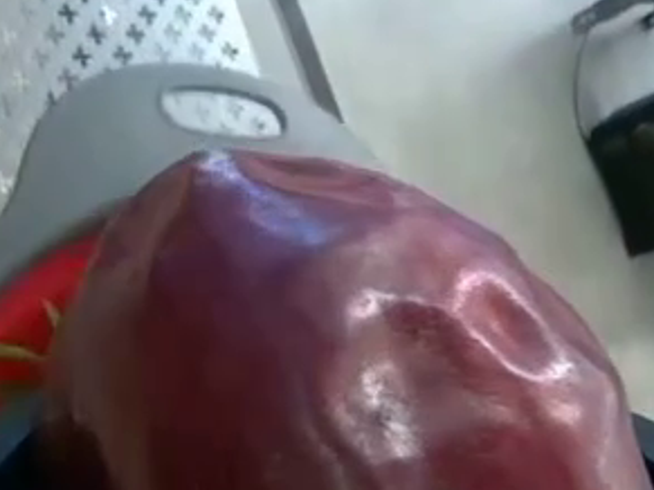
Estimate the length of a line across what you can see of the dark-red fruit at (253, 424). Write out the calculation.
Physical span ≈ 6.1 cm
Endpoints: (43, 424), (632, 424)
Span in the image = 632 − 43 = 589 px
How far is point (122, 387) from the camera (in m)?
0.071
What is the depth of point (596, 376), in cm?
7.0
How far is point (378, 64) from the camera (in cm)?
185.9
